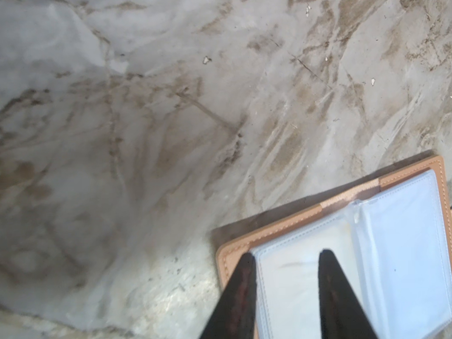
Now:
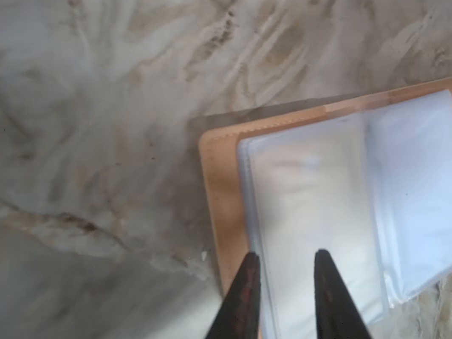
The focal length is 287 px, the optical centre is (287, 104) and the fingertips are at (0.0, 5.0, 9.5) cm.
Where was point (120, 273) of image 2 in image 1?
out of view
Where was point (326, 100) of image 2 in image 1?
[322, 196]
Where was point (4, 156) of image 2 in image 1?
[63, 287]
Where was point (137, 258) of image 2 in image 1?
out of view
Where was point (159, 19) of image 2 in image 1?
[181, 152]
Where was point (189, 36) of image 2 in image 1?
[205, 161]
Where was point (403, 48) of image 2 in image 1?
[391, 134]
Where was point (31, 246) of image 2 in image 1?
out of view
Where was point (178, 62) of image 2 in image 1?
[197, 185]
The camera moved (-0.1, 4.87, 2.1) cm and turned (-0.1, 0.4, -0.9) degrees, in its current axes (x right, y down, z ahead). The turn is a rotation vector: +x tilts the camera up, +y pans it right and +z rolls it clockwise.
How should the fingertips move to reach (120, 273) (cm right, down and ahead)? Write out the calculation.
Same point in image 1: out of view, so can't triangulate
Depth by eye ≈ 9.9 cm
Right of the camera ≈ -5.8 cm
Down from the camera ≈ 5.5 cm
From the fingertips = (right, down, depth) - fingertips = (-5.8, 5.5, 9.9) - (0.0, 5.0, 9.5) = (-5.8, 0.5, 0.4) cm
Between the fingers? no
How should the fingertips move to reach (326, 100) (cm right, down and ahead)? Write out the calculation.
Same point in image 1: (322, 196)
Lens distortion: small, but non-square pixels can throw off triangulation
Depth by eye ≈ 13.8 cm
Right of the camera = (x - centre x) × depth / focal length = (326 - 287) × 13.8 / 287 = 1.9 cm
Down from the camera = (y - centre y) × depth / focal length = (100 - 104) × 13.8 / 287 = -0.2 cm
From the fingertips = (right, down, depth) - fingertips = (1.9, -0.2, 13.8) - (0.0, 5.0, 9.5) = (1.9, -5.2, 4.3) cm
Between the fingers? no
